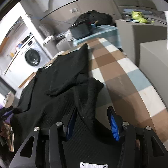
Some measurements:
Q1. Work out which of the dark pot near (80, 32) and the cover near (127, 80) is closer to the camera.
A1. The cover, I think.

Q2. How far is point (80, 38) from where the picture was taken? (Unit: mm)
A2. The depth is 972mm.

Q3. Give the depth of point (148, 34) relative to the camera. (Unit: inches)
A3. 14.7in or so.

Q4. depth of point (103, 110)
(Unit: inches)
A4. Somewhere near 6.6in.

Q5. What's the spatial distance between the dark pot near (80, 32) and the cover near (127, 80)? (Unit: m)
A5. Close to 0.996m.

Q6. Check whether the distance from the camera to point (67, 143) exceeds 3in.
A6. Yes

